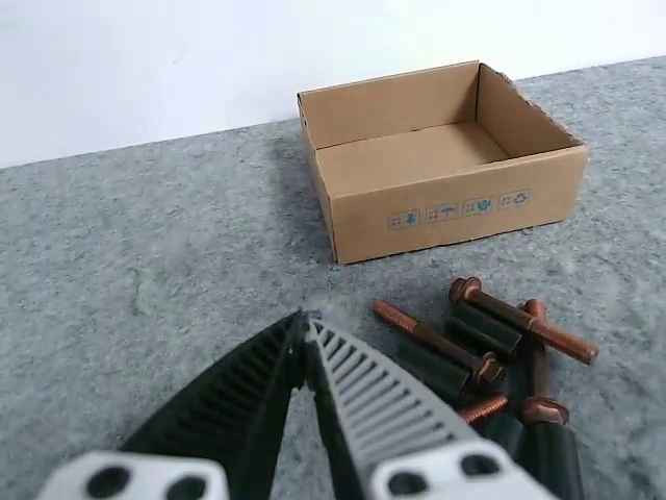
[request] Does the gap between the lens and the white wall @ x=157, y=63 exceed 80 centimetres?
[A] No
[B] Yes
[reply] A
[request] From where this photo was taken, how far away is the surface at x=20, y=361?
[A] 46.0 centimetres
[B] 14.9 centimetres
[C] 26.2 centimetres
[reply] C
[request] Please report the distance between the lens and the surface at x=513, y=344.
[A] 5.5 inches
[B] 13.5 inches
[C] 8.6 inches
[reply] C
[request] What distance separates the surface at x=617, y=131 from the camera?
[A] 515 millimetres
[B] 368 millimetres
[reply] B
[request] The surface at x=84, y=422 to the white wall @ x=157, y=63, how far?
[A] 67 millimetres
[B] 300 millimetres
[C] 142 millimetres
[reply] B
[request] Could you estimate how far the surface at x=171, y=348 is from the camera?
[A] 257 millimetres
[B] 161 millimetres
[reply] A
